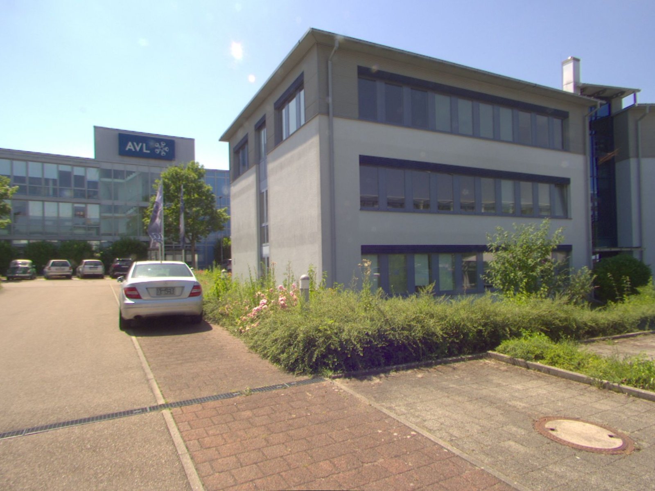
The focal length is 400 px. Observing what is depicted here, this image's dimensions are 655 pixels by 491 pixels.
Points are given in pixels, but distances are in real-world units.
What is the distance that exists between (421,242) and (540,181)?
783cm

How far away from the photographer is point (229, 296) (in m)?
9.97

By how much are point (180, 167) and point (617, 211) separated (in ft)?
110

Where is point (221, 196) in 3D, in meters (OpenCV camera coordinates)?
(-12.59, -5.63, 47.31)

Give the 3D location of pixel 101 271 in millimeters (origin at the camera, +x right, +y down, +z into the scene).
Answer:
(-18312, 2032, 31924)

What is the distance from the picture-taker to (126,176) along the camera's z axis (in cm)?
4219

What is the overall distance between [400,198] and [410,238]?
1.60 metres

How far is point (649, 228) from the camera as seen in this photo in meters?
21.8

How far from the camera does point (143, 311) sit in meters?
8.01

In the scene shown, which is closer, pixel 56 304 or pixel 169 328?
pixel 169 328

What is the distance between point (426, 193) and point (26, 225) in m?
38.5

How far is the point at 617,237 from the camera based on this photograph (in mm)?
22626

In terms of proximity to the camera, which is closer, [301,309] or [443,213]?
[301,309]

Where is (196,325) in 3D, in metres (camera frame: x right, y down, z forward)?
(-2.91, 1.72, 8.83)

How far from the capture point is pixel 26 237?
3685cm

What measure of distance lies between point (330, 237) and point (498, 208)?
870 centimetres

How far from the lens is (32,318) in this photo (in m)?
10.1

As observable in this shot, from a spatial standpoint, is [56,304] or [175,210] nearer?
[56,304]

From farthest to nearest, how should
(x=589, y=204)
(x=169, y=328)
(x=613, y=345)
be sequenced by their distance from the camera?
1. (x=589, y=204)
2. (x=169, y=328)
3. (x=613, y=345)

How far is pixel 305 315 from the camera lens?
600cm

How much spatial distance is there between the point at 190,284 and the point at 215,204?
31.9m

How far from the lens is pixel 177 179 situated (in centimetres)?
3653

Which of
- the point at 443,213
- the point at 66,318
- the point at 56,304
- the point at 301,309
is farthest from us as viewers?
the point at 443,213
